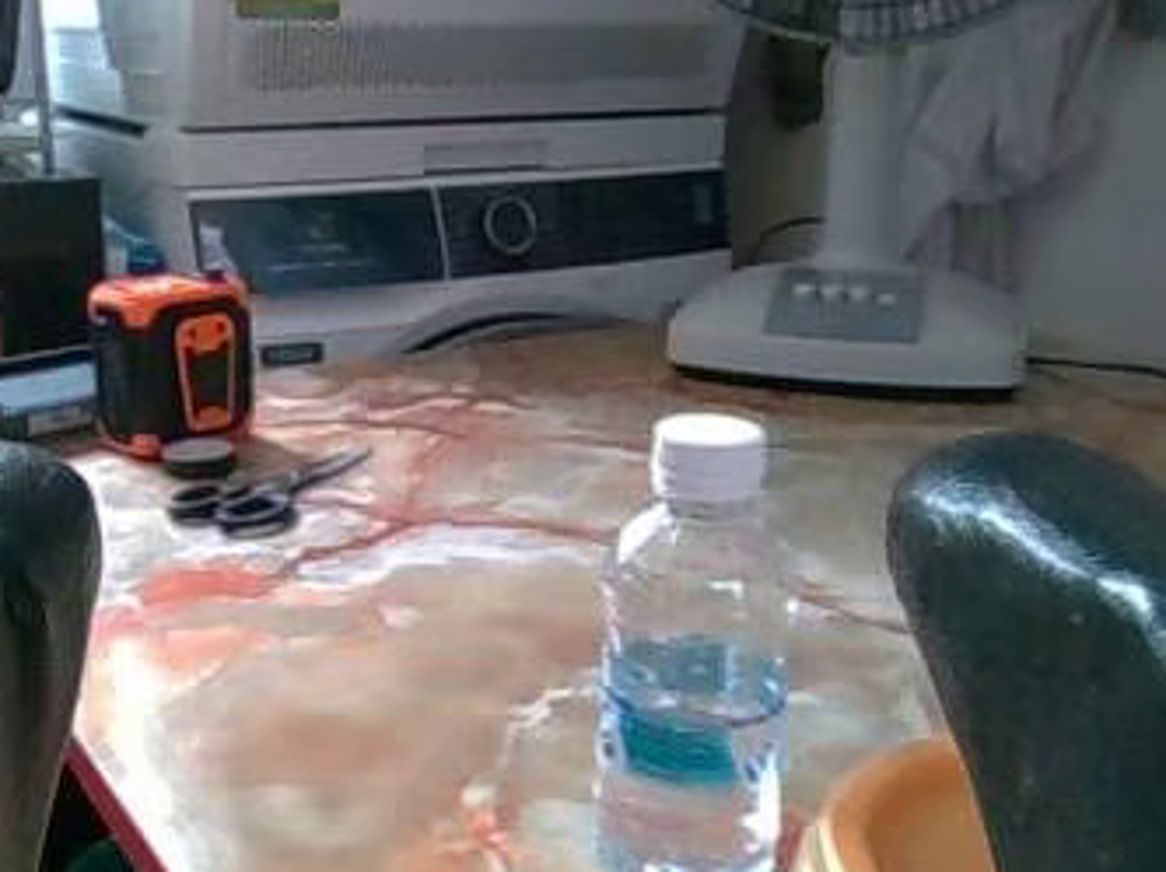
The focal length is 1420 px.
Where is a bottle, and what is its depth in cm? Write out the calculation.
Pixel: (695, 572)
Opposite edges: (604, 660), (786, 666)
Apparent span = √((786 - 604)² + (666 - 660)²) = 182 px
Physical span ≈ 4.9 cm
Distance from the camera = focal length × physical span / apparent span = 1420 × 4.9 / 182 = 38.2 cm
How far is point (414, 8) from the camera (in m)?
1.168
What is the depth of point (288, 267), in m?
1.174
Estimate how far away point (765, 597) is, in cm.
37.9
